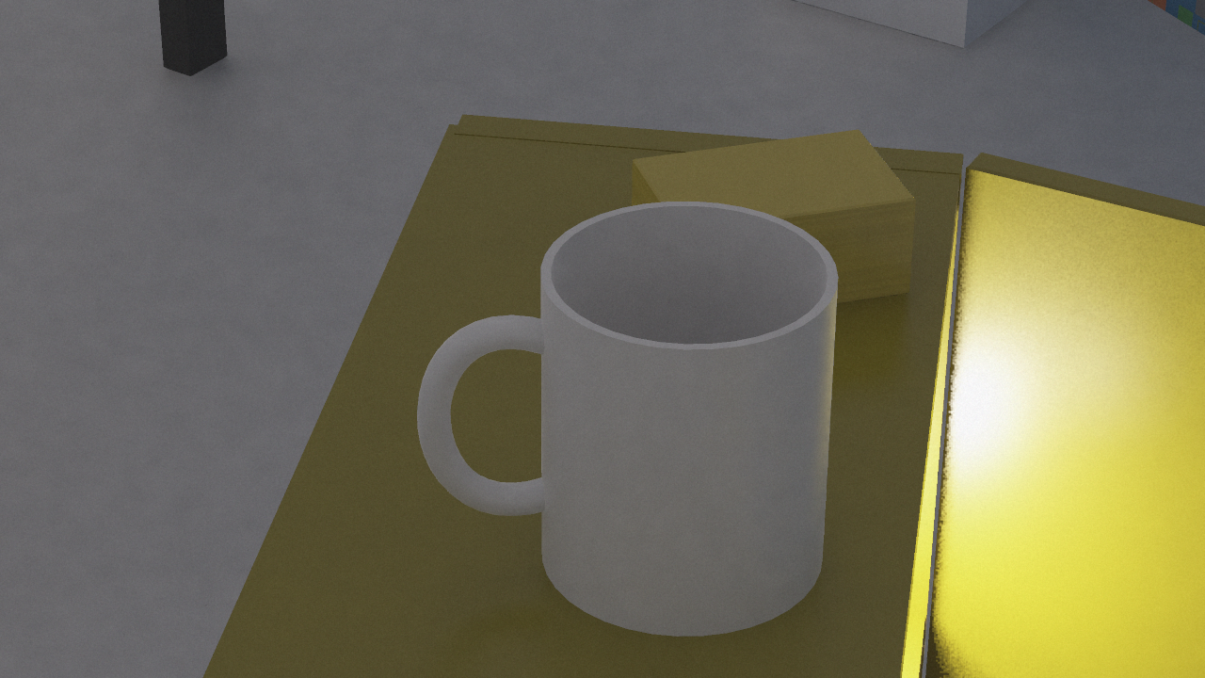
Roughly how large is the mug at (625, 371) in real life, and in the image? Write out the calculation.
Real span: about 12.5 cm
Edges: (612, 624), (635, 205)
Span in the image = sqrt((635 - 612)^2 + (624 - 205)^2) = 420 px
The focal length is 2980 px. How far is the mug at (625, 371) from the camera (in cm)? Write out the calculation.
Distance from the camera = focal length * real span / span in the image = 2980 * 12.5 / 420 = 88.7 cm
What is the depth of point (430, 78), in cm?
414.0
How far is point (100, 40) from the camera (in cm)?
423.5
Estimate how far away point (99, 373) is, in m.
3.471
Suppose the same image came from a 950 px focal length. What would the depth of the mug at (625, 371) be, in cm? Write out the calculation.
Distance from the camera = focal length * real span / span in the image = 950 * 12.5 / 420 = 28.3 cm
